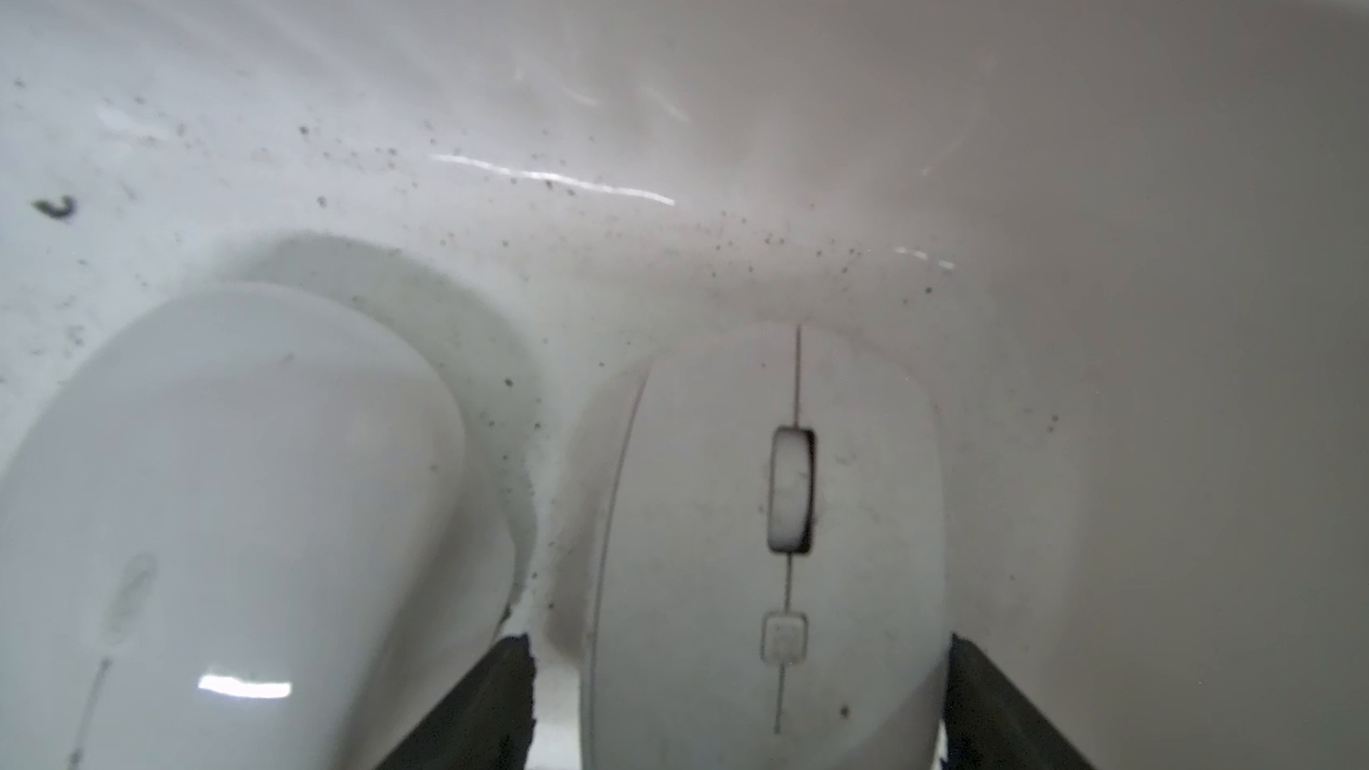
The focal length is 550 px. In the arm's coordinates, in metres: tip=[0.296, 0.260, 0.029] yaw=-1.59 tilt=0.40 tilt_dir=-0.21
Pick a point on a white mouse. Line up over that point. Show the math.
White mouse: at (768, 623)
Spot straight below the gripper: (738, 675)
Offset right in the picture ≈ 0.003 m
Offset up in the picture ≈ 0.017 m
Picture right, in the arm's axes = (cos(yaw), sin(yaw)) = (cos(-1.59), sin(-1.59)) = (-0.019, -1.000)
Picture up, in the arm's axes = (-sin(yaw), cos(yaw)) = (1.000, -0.019)
Move = offset right * picture right + offset up * picture up = 0.003 * (-0.019, -1.000) + 0.017 * (1.000, -0.019) = (0.017, -0.003) m
Target = tip + move = (0.296, 0.260) + (0.017, -0.003) = (0.313, 0.257) m
Length of the move = sqrt(0.017^2 + (-0.003)^2) = 0.017 m
Lined up to begin with (within 0.02 m)? 0.017 < 0.02, so yes
